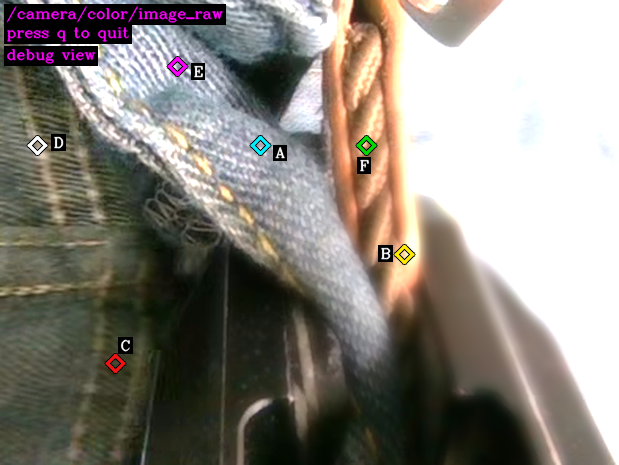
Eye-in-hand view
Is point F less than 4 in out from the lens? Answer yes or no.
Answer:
Yes
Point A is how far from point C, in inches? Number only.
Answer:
1.8
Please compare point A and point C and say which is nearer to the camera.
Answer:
point A
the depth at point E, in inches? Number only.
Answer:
2.6
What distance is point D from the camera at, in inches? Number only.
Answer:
3.5
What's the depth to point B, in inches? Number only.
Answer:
2.6
